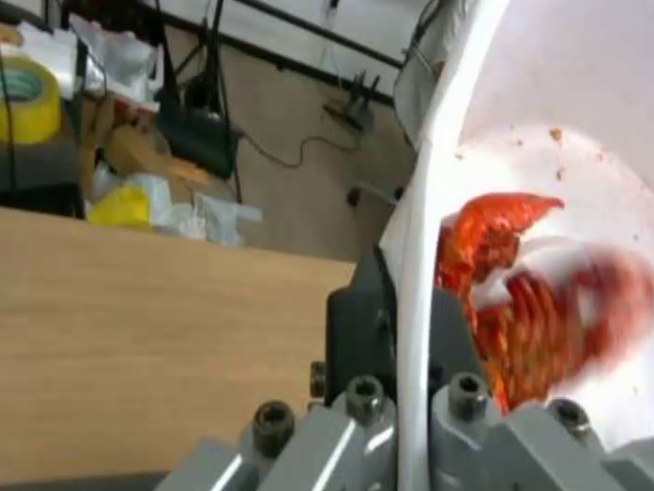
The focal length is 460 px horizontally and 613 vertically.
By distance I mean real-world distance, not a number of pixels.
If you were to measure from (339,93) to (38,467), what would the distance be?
300.1 cm

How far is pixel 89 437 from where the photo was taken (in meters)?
0.425

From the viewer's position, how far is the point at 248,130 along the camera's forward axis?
2475 mm

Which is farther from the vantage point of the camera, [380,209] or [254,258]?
[380,209]

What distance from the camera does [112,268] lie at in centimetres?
54.9

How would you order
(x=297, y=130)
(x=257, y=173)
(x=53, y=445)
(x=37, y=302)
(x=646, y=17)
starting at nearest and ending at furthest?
(x=646, y=17)
(x=53, y=445)
(x=37, y=302)
(x=257, y=173)
(x=297, y=130)

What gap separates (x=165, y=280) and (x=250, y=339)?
119mm

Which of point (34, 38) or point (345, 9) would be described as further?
point (345, 9)

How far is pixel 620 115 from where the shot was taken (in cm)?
20.3

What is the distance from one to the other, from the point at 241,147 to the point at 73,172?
1597 mm

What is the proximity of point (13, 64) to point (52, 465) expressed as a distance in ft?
2.021

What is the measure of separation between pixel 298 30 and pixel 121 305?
2.665 m

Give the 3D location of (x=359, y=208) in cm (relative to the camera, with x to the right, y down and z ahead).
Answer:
(18.3, -14.9, 249.7)

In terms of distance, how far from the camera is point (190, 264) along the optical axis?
0.606 m

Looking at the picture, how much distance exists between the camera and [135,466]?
1.399 ft

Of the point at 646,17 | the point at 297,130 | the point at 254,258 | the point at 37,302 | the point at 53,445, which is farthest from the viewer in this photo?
the point at 297,130

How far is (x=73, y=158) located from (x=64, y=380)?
44.3 centimetres

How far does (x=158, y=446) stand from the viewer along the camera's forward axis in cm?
44.5

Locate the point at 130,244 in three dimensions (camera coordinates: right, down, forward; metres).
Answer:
(-0.249, 0.000, 0.584)

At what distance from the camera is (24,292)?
48.6 cm

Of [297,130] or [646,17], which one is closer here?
[646,17]

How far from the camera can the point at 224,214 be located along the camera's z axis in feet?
5.976

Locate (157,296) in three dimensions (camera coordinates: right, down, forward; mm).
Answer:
(-206, 47, 553)
